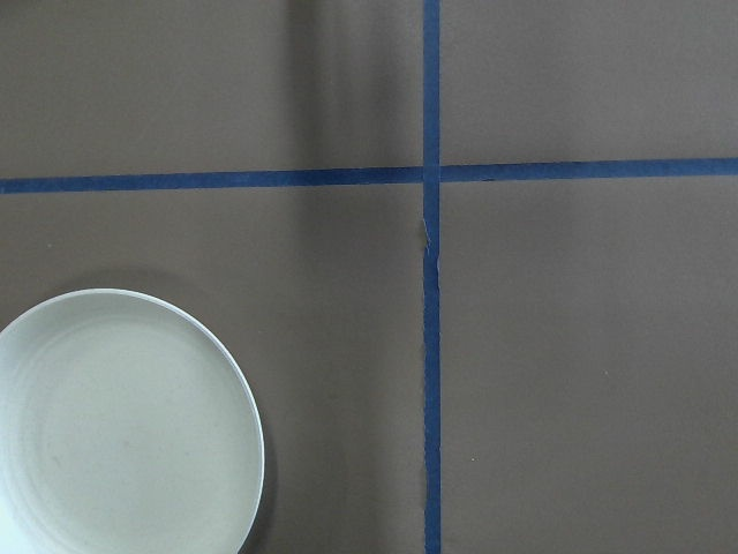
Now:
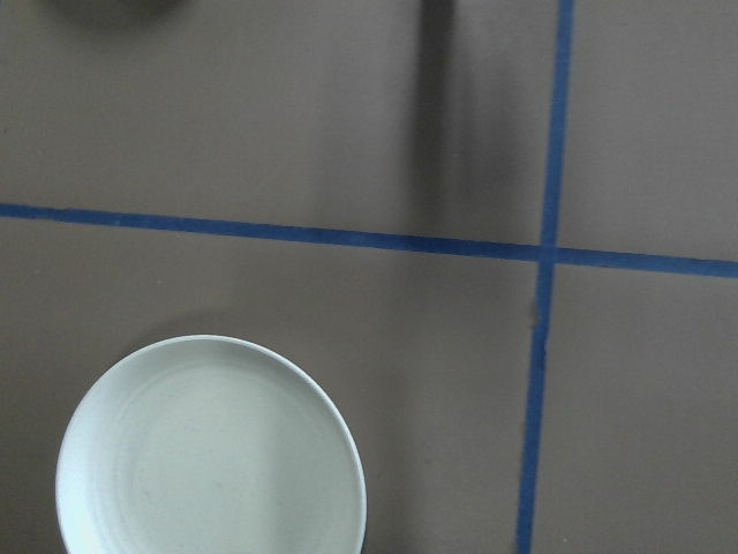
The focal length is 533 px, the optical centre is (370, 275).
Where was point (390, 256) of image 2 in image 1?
[276, 193]
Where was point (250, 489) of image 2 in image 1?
[158, 445]
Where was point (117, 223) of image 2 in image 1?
[3, 188]
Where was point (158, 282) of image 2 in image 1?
[49, 244]
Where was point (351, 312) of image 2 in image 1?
[242, 253]
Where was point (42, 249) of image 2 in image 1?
out of view
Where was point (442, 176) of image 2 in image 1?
[320, 105]
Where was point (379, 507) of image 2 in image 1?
[289, 449]
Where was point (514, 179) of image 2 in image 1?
[392, 101]
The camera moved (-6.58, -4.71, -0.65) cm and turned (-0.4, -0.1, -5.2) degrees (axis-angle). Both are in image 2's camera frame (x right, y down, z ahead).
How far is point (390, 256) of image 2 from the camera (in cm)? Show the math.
Match in image 1: (276, 193)
Lens distortion: small
With the camera's turn undone = (276, 193) rotated by (0.4, 0.1, 5.2) degrees = (285, 181)
Parallax in x = 285 - 390 = -105 px
Pixels from centre = 285 - 370 = -85 px
Depth = (focal length * move right - pixels from centre * move ahead) / parallax = (533 * (-6.58) - (-85) * (-0.65)) / (-105) = (-3507.14 - 55.25) / (-105) = -3562.39 / (-105) = 33.9 cm
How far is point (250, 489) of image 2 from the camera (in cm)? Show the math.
Match in image 1: (158, 445)
Lens distortion: small
With the camera's turn undone = (158, 445) rotated by (0.4, 0.1, 5.2) degrees = (145, 421)
Parallax in x = 145 - 250 = -105 px
Pixels from centre = 145 - 370 = -225 px
Depth = (focal length * move right - pixels from centre * move ahead) / parallax = (533 * (-6.58) - (-225) * (-0.65)) / (-105) = (-3507.14 - 146.25) / (-105) = -3653.39 / (-105) = 34.8 cm
